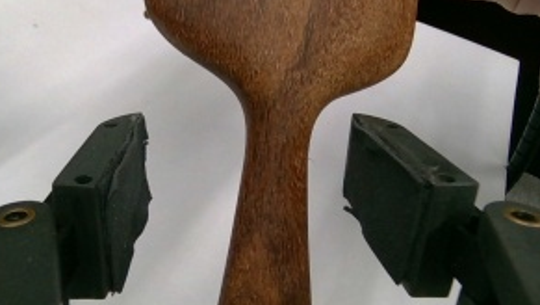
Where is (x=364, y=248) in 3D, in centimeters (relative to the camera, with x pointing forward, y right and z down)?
(22.8, 5.1, 5.2)

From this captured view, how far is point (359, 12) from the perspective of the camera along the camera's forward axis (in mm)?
107

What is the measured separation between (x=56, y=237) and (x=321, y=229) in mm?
180

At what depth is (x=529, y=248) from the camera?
0.225ft

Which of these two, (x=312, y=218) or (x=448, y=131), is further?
(x=448, y=131)

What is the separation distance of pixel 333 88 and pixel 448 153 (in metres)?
0.23

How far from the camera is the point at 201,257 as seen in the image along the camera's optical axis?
0.20 m

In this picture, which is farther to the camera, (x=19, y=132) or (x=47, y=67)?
(x=47, y=67)

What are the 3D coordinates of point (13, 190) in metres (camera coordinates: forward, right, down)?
(0.192, -0.131, 0.020)

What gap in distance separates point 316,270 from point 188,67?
17.6 centimetres

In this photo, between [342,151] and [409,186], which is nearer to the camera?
[409,186]

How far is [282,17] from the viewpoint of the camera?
0.10 meters

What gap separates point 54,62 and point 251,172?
0.23m

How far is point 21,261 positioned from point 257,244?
5.5cm

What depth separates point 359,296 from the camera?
0.21m

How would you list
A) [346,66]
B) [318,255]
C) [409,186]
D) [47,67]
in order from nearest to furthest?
[409,186] → [346,66] → [318,255] → [47,67]

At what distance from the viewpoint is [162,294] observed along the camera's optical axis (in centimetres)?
17.9

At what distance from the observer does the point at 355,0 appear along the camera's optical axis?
10.6 cm

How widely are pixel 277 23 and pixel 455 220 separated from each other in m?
0.06

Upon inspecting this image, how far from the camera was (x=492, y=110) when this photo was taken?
1.200 feet

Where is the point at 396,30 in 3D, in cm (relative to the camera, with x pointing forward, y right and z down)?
(11.3, 3.4, -3.3)

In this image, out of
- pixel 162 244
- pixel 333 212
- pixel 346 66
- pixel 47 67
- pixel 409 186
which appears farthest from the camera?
pixel 47 67

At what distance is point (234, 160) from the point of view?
0.812ft
